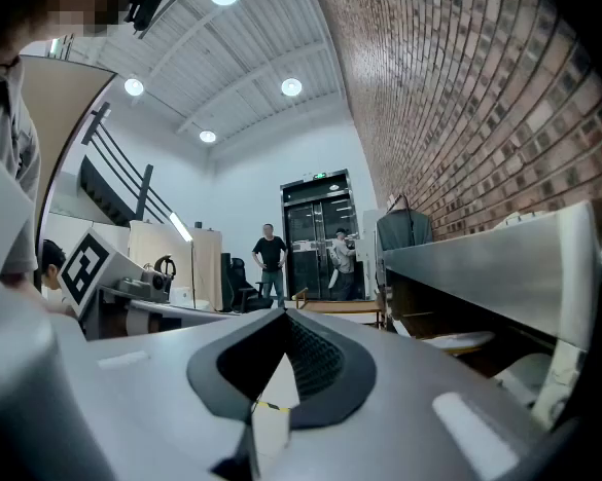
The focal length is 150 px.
### what is distance of point (279,229) to the camera
[centimeters] Just the number.
424

### what is distance of point (259,165) to the camera
[centimeters] Just the number.
459

### what is distance of point (240,107) to the camera
[centimeters] Just the number.
372

### what is distance of point (398,132) to the camera
[centimeters] Just the number.
122

### what is distance of point (228,215) to the camera
[centimeters] Just the number.
484

### what is distance of point (197,145) to the camera
[centimeters] Just the number.
461

### Measure point (259,165) to point (279,229), straight line. [centimeters] Just the number.
226

